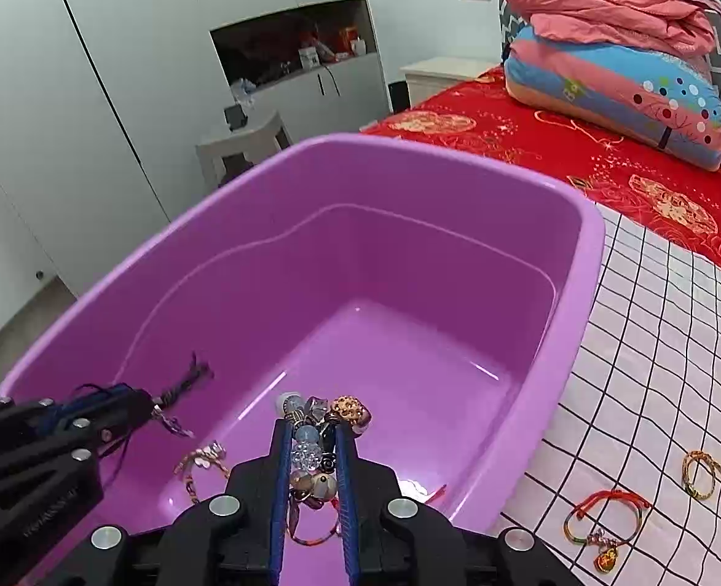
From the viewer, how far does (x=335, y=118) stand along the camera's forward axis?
1.946 meters

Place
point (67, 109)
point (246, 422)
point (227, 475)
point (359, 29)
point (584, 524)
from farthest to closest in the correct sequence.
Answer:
1. point (359, 29)
2. point (67, 109)
3. point (246, 422)
4. point (227, 475)
5. point (584, 524)

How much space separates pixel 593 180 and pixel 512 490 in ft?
2.278

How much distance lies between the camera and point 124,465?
9.31 inches

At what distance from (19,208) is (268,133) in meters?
0.967

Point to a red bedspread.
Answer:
[648,187]

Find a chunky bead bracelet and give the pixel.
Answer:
(316, 457)

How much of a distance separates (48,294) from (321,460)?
2.198 m

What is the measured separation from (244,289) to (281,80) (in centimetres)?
173.2

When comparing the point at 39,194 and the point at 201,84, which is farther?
the point at 201,84

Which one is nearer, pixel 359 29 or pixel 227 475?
pixel 227 475

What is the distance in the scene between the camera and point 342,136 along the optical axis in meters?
0.307

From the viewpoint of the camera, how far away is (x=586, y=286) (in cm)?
15.4

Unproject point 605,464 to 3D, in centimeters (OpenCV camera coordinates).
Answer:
(21.8, 13.5, 25.1)

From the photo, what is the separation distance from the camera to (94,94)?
3.274 ft

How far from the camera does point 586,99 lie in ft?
2.387

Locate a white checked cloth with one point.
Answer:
(678,371)

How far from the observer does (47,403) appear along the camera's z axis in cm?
12.3

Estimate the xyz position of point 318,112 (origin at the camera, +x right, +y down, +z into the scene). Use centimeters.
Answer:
(-19.2, -96.6, 184.5)

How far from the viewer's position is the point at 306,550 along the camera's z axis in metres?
0.237

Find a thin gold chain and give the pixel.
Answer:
(202, 463)
